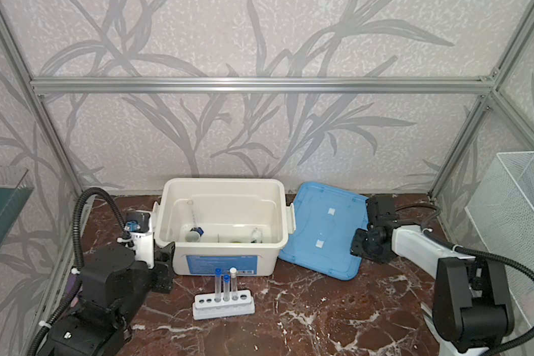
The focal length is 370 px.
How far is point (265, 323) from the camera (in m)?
0.953
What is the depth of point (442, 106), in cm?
105.0
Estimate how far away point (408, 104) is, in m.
1.048
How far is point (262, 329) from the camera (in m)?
0.945
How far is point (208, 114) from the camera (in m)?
1.065
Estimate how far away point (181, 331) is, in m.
0.943
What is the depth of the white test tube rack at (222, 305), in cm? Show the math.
Physical size ~ 16.0 cm
Endpoints: (191, 307), (253, 303)
Size in pixels = sqrt((253 - 191)**2 + (307 - 303)**2) = 62 px
Depth = focal length * physical size / size in pixels = 370 * 16.0 / 62 = 95.5 cm
